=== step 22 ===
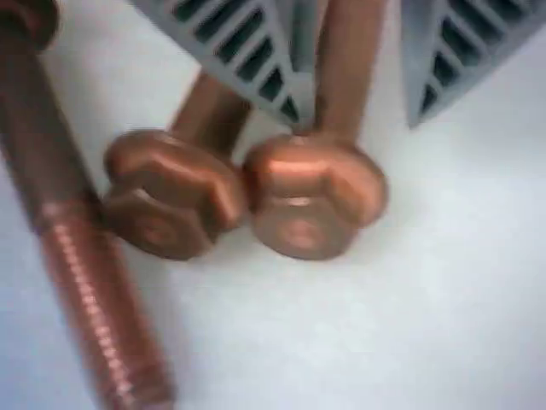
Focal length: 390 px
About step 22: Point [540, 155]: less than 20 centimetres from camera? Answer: yes
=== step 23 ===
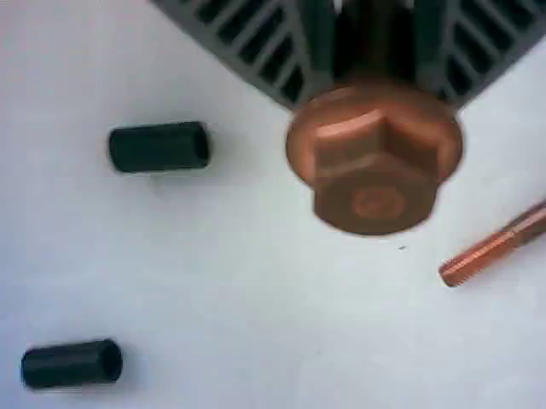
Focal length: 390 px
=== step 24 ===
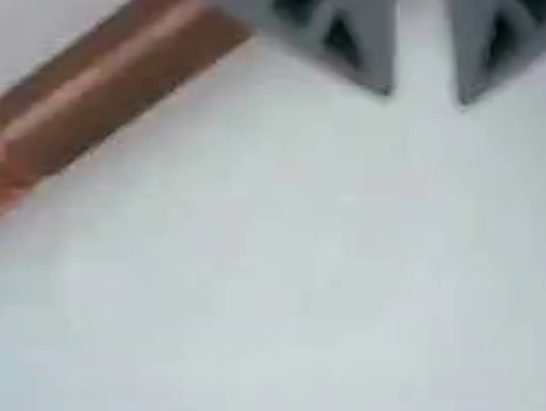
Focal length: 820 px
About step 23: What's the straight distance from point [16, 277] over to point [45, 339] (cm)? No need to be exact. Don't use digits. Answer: five centimetres
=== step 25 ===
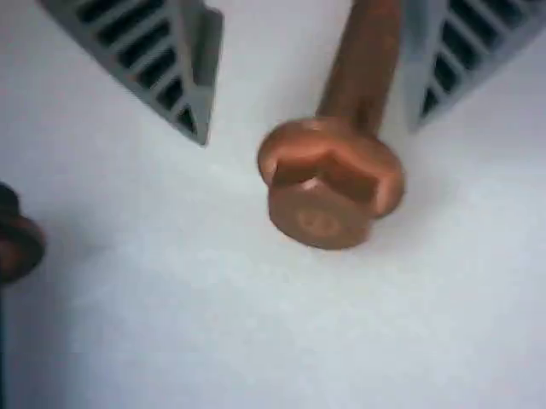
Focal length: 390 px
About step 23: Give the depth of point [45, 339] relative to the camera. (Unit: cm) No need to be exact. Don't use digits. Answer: twenty-seven centimetres
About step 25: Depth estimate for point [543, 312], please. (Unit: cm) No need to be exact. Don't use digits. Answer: eighteen centimetres
